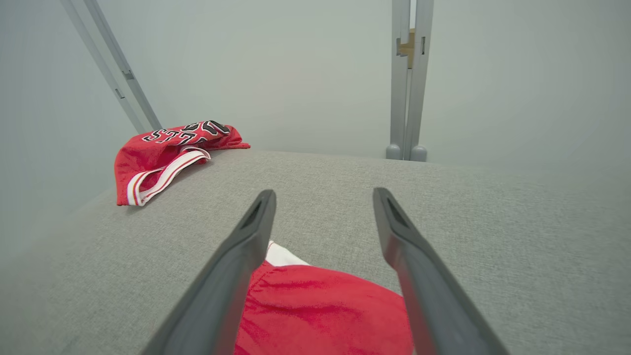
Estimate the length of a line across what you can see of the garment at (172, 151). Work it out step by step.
Physical span ~ 21.6 cm
Endpoints: (116, 183), (222, 125)
Apparent span = sqrt((222 - 116)**2 + (183 - 125)**2) = 121 px
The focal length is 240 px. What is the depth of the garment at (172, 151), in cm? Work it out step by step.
Distance = focal length * physical span / apparent span = 240 * 21.6 / 121 = 42.8 cm
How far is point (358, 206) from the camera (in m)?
0.301
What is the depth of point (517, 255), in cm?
22.0
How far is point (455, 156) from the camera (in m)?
0.623
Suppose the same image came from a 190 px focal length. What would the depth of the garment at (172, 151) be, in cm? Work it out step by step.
Distance = focal length * physical span / apparent span = 190 * 21.6 / 121 = 33.9 cm
